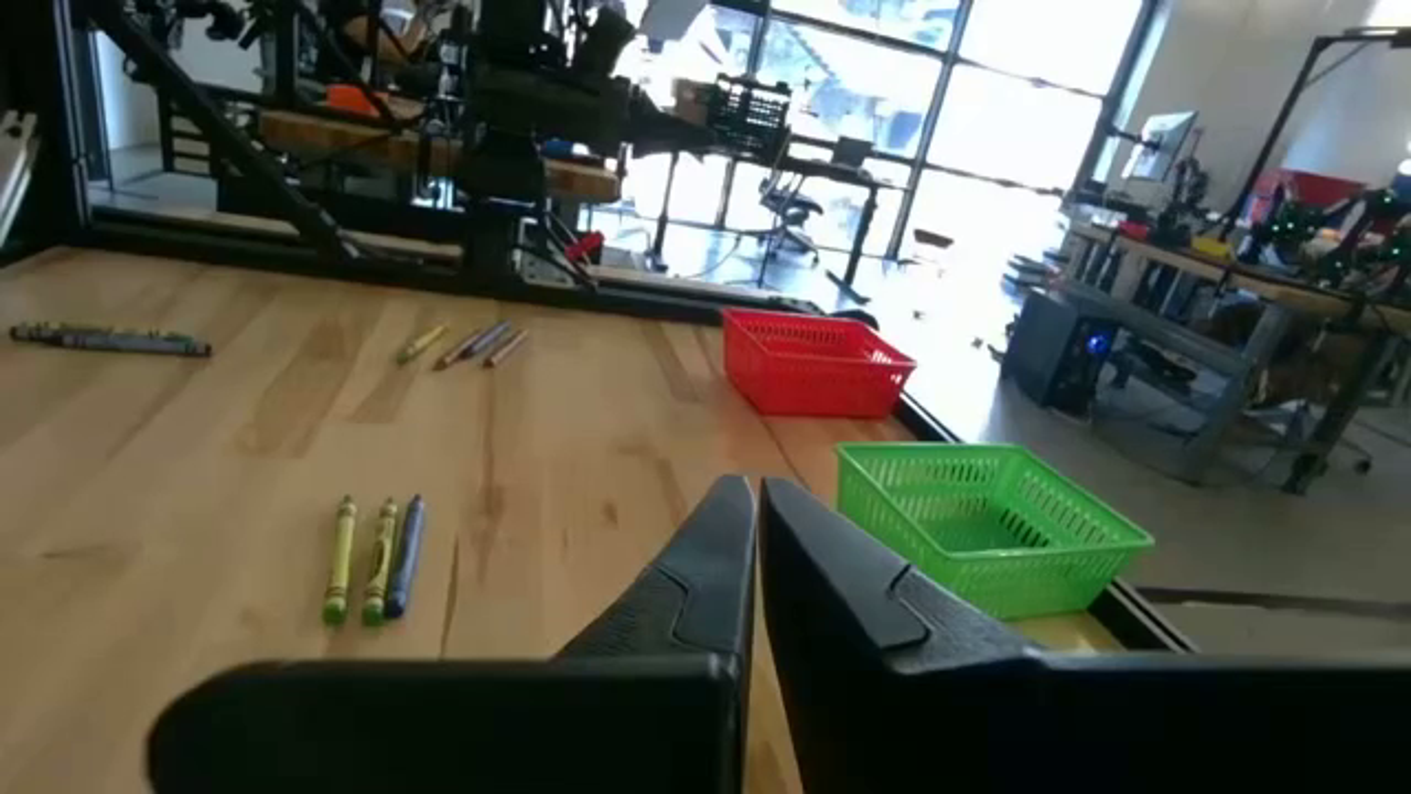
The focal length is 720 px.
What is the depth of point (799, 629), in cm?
8.3
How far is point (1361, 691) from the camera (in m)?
0.036
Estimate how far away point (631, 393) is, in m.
0.580
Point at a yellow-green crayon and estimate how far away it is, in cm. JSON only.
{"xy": [336, 596], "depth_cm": 30.6}
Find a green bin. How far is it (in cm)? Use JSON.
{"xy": [993, 521], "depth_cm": 48.1}
